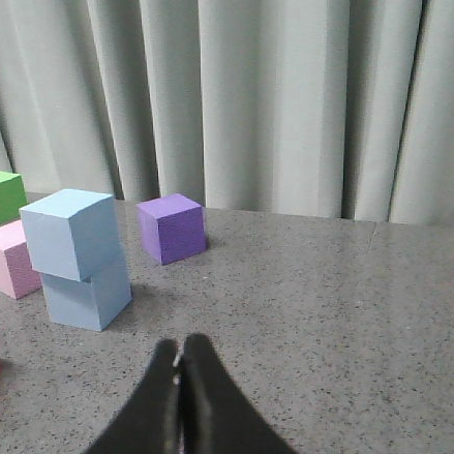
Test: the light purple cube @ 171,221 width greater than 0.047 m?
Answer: yes
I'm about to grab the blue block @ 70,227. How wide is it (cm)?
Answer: 8.2
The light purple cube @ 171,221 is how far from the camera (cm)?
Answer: 58.0
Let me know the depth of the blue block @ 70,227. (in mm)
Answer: 425
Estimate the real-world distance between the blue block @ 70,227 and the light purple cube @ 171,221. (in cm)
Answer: 17.5
